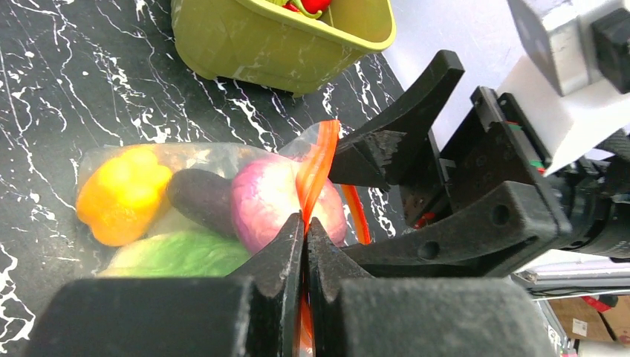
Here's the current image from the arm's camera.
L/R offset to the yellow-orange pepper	152mm to the left
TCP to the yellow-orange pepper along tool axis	77mm
